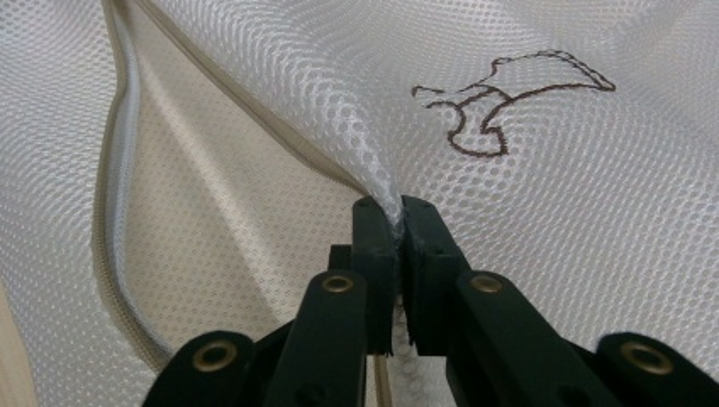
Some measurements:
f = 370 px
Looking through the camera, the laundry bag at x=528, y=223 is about 16 centimetres away.
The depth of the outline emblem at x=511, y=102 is 19 centimetres.
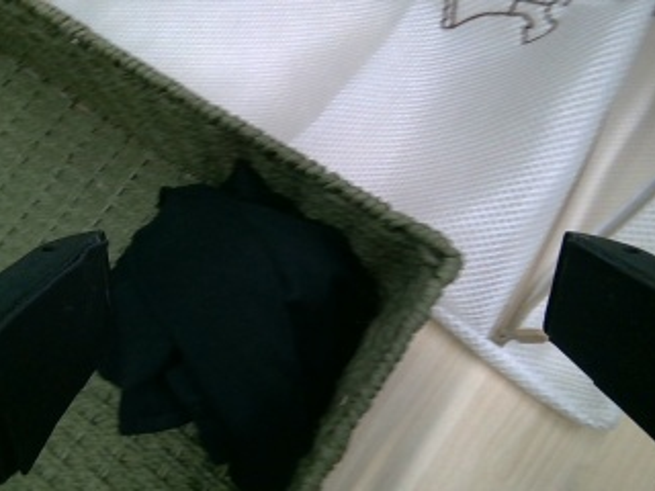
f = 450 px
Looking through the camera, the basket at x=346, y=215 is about 19 centimetres away.
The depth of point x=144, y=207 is 28 centimetres.
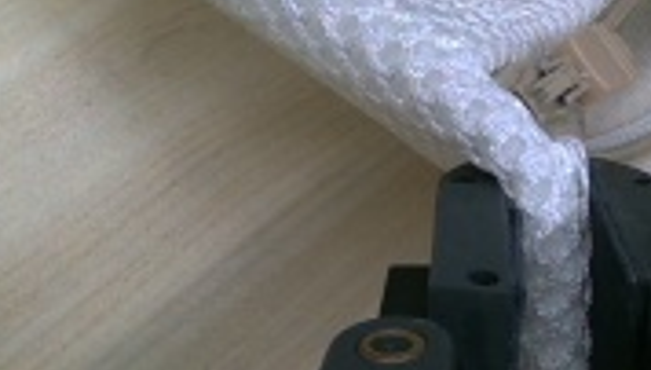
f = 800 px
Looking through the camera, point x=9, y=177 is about 14 centimetres away.
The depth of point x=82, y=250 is 14 centimetres.
